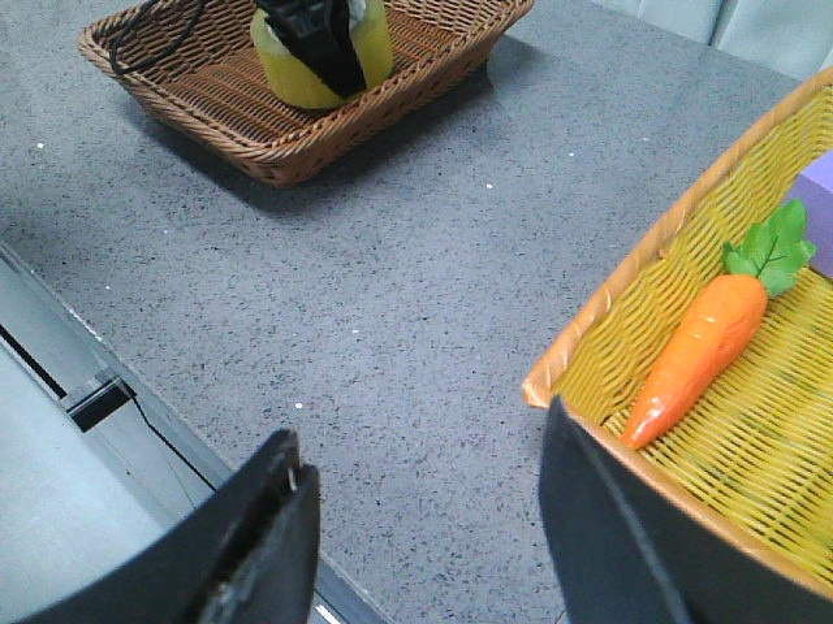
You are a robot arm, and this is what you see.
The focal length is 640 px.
Tapping the toy carrot on its right edge sends it which way, toward the centre or away from the centre of the image?
toward the centre
If air were blown at the yellow basket seen at (745,464) from the photo's middle outward, which way would the yellow basket seen at (745,464) be pushed, left or right?
right
Suppose a check flags an error unless the toy carrot sits right of the gripper from the camera's view. Would the check pass?
yes
